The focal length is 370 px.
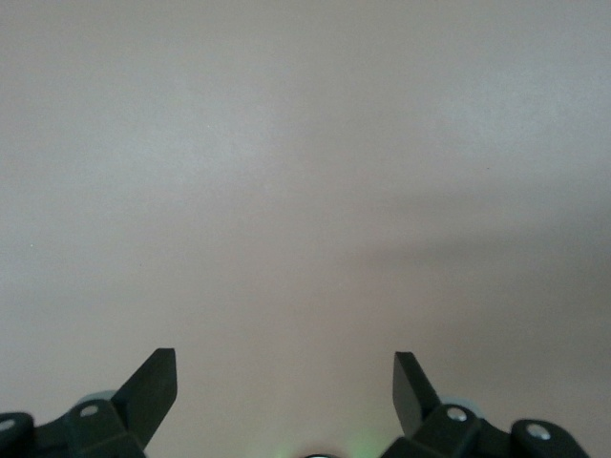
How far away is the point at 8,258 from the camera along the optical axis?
0.653 meters

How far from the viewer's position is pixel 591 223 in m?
0.621

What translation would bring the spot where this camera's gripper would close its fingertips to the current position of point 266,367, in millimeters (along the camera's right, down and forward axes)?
(-66, 185, 513)

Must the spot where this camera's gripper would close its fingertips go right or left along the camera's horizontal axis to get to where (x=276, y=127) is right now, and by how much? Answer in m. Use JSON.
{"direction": "left", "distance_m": 0.042}

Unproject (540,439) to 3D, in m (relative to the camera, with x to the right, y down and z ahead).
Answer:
(0.059, 0.052, 0.093)

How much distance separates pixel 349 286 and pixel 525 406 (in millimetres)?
401

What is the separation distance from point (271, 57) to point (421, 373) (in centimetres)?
57.3

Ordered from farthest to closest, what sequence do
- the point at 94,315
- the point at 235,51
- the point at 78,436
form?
the point at 94,315, the point at 235,51, the point at 78,436

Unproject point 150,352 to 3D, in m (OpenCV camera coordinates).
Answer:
(-0.291, 0.220, 0.678)

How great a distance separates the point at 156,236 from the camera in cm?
64.1

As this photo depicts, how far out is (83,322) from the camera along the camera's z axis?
67.1cm

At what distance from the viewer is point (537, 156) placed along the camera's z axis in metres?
0.604

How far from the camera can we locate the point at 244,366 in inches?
26.68

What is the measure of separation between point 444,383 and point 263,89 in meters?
0.606

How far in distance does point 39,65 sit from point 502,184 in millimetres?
786

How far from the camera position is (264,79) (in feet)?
1.948

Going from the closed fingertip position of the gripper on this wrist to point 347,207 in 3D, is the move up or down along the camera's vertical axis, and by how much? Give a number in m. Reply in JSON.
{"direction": "up", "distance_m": 0.105}

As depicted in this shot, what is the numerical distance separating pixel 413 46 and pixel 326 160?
0.738 ft

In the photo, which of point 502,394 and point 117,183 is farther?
point 502,394

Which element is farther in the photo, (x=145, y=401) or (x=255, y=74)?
(x=255, y=74)

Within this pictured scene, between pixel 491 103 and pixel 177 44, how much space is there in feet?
1.684

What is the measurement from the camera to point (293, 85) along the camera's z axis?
1.950 feet

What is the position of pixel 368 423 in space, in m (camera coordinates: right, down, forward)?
(0.112, 0.357, 0.691)

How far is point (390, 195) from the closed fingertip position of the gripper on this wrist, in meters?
0.496

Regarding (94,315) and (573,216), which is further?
(94,315)

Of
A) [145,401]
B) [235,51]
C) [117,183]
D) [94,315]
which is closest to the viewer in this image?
[145,401]

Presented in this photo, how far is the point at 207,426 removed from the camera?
0.701 metres
